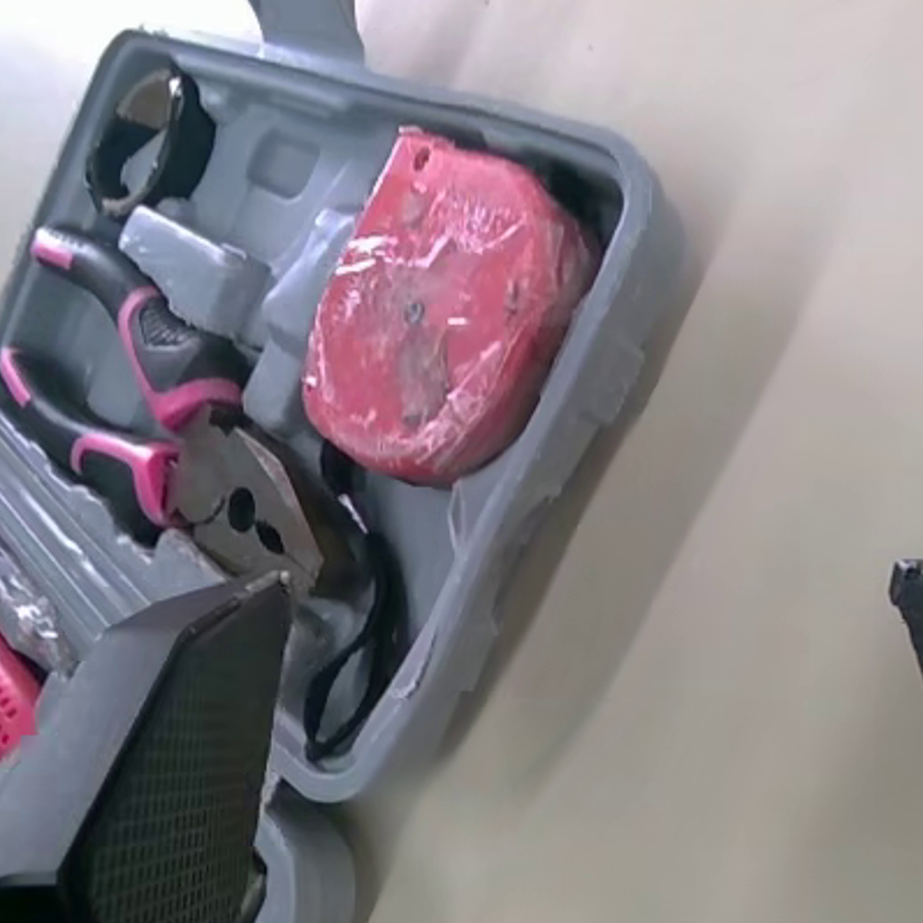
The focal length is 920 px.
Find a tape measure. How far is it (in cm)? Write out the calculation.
Location: (437, 304)
Endpoints: (370, 470), (515, 164)
Size in the image = sqrt((515 - 370)^2 + (470 - 164)^2) = 339 px
Real size ≈ 5.5 cm
Depth = focal length * real size / size in the image = 920 * 5.5 / 339 = 14.9 cm
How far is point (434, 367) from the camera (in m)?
0.151
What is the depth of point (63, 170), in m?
0.260
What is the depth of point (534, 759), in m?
0.151
